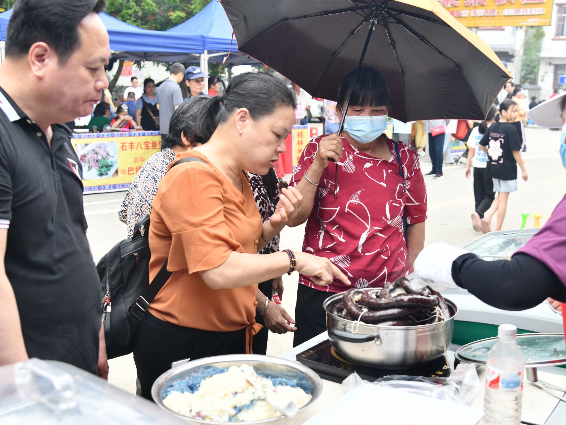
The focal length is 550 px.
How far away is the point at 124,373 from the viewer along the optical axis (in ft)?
12.2

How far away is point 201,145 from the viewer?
2092 millimetres

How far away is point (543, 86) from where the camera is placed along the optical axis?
166 feet

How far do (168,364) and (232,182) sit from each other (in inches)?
28.5

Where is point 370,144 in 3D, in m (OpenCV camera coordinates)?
(0.41, -0.32, 2.56)

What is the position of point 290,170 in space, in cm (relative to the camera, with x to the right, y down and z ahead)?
(16, -86, 1124)

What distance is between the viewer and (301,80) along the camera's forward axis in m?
2.79

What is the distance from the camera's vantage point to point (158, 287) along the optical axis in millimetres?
2009

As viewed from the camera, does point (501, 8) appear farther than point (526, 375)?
Yes

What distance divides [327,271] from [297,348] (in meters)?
0.36

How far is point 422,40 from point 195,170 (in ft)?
4.37

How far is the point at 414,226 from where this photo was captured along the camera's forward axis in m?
2.73

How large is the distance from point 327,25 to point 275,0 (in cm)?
29

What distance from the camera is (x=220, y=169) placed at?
1981 mm

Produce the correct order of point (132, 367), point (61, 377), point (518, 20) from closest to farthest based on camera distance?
point (61, 377) → point (132, 367) → point (518, 20)

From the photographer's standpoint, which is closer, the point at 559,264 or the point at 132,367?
the point at 559,264

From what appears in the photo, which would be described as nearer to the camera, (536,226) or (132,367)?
(132,367)

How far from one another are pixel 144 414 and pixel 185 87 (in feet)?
68.5

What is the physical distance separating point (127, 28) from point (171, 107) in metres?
1.75

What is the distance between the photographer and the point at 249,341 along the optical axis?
2.19 metres

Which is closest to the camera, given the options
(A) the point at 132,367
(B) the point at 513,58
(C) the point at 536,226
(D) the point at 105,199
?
(A) the point at 132,367

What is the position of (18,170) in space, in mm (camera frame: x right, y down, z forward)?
(-678, -108, 1417)

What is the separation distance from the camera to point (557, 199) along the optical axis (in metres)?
9.64
